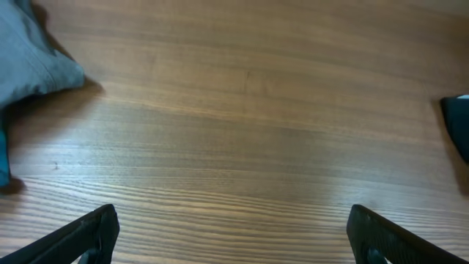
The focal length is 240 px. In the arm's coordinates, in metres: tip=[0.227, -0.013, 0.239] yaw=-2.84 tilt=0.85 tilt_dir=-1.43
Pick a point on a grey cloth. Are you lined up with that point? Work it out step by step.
Grey cloth: pixel (38, 70)
Where the gripper would land, going straight down: (199, 223)
Offset right in the picture: about -0.217 m
Offset up in the picture: about 0.175 m
Picture right, in the arm's axes = (cos(yaw), sin(yaw)) = (cos(-2.84), sin(-2.84)) = (-0.955, -0.297)
Picture up, in the arm's axes = (-sin(yaw), cos(yaw)) = (0.297, -0.955)
Move = offset right * picture right + offset up * picture up = -0.217 * (-0.955, -0.297) + 0.175 * (0.297, -0.955) = (0.259, -0.103) m
Goal = tip + move = (0.227, -0.013) + (0.259, -0.103) = (0.486, -0.116) m
Distance to move = sqrt(0.259^2 + (-0.103)^2) = 0.279 m
Lined up (within 0.02 m)? 0.279 >= 0.02, so no
